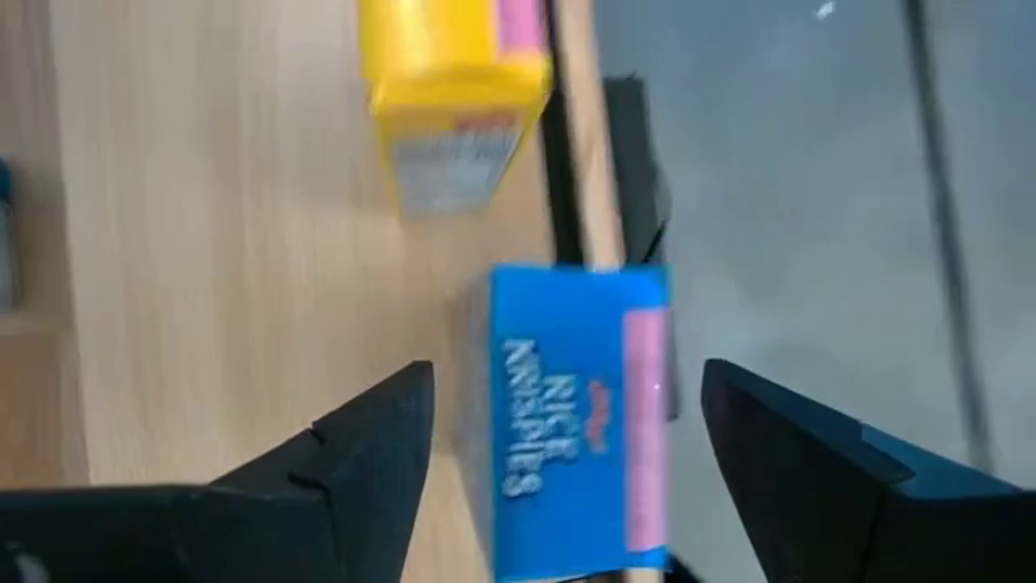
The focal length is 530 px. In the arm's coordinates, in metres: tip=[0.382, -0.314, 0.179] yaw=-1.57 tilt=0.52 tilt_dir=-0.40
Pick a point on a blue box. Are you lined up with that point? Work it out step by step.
Blue box: pixel (565, 429)
Where the gripper would land: (561, 379)
Error right in the picture ≈ 0.001 m
Error up in the picture ≈ -0.011 m
Picture right, in the arm's axes = (cos(yaw), sin(yaw)) = (cos(-1.57), sin(-1.57)) = (0.001, -1.000)
Picture up, in the arm's axes = (-sin(yaw), cos(yaw)) = (1.000, 0.001)
Move = error right × picture right + error up × picture up = 0.001 × (0.001, -1.000) + (-0.011) × (1.000, 0.001) = (-0.011, -0.001) m
New position = tip + move = (0.382, -0.314) + (-0.011, -0.001) = (0.371, -0.315) m
Length of the move = √((-0.011)² + (-0.001)²) = 0.011 m
Lined up (within 0.02 m)? 0.011 < 0.02, so yes
